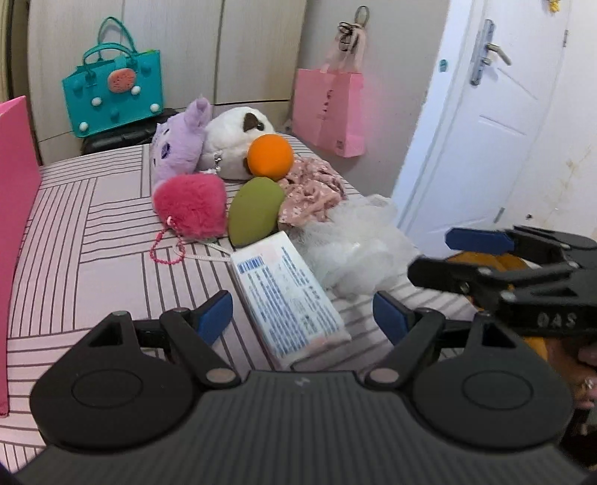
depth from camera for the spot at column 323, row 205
about 210mm
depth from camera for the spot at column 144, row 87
about 628mm
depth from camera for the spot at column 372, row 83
about 733mm
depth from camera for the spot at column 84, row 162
about 266mm
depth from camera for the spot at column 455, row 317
about 187mm
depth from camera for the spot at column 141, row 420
about 40mm
